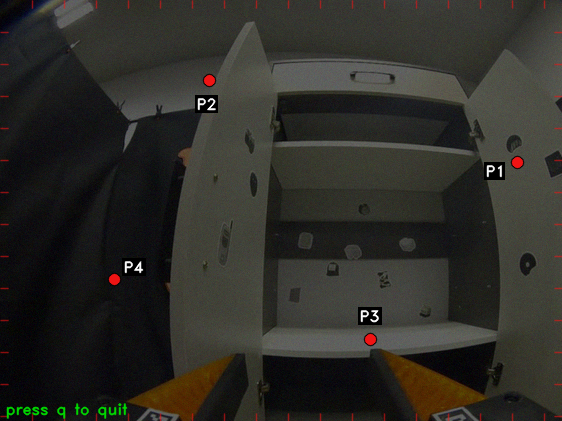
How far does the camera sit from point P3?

46.5 cm

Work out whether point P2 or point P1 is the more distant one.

point P2

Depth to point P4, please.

91.9 cm

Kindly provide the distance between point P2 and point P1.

189.6 cm

